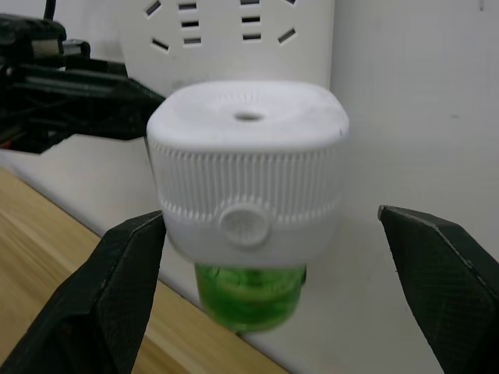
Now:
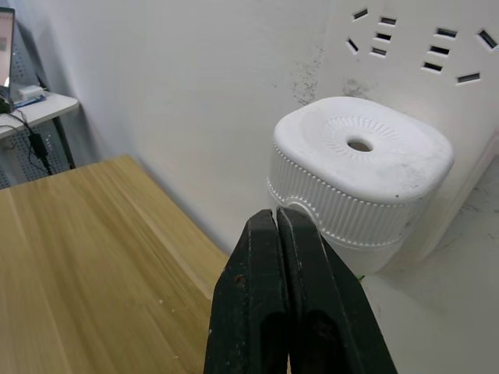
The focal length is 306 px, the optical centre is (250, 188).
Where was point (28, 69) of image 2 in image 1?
out of view
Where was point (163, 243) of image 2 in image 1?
[47, 251]
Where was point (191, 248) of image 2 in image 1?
[80, 250]
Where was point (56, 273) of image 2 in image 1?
out of view
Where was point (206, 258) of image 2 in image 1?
hidden
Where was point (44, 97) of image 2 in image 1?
out of view
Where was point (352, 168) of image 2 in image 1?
moved
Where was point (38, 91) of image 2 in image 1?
out of view
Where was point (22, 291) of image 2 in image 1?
out of view
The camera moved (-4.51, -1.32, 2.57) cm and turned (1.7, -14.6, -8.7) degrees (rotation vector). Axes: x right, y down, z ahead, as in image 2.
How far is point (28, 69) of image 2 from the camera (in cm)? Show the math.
In image 1: out of view, so can't triangulate
Depth ~ 86.6 cm
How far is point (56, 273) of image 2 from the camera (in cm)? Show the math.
In image 1: out of view, so can't triangulate
Depth ~ 34.5 cm
